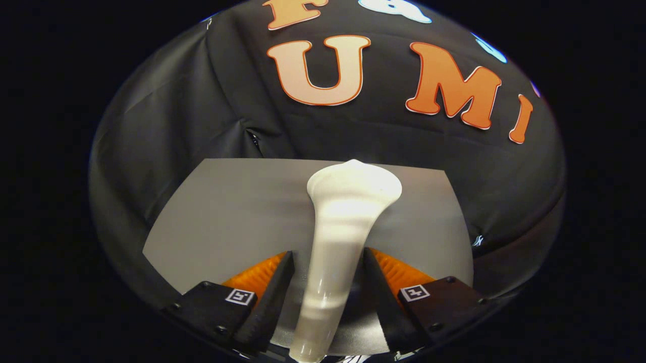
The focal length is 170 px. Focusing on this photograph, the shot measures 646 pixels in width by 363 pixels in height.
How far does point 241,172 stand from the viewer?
0.925ft

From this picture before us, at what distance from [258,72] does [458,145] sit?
0.856 metres

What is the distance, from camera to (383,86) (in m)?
0.417

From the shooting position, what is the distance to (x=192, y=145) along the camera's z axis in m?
0.457

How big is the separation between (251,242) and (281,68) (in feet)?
1.959

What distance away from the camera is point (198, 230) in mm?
193

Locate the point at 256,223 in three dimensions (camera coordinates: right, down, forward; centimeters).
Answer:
(-9.4, 5.3, 20.0)

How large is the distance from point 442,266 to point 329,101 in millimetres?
598

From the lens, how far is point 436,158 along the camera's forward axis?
59.8cm

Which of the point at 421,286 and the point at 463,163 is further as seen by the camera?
the point at 463,163

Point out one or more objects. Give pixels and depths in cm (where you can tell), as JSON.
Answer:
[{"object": "white garment steamer", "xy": [343, 222]}, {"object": "grey counter", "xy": [227, 212], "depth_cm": 21.5}]

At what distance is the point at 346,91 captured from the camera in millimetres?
461

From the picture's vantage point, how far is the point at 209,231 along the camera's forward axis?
0.628ft

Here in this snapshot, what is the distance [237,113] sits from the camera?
58.3 cm

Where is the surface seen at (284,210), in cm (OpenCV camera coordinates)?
(-5.6, 3.5, 21.0)

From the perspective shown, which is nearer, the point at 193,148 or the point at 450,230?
the point at 450,230

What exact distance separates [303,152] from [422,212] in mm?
634

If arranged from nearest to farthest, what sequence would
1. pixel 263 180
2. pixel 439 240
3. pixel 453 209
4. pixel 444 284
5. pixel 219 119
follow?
pixel 444 284 < pixel 439 240 < pixel 453 209 < pixel 263 180 < pixel 219 119
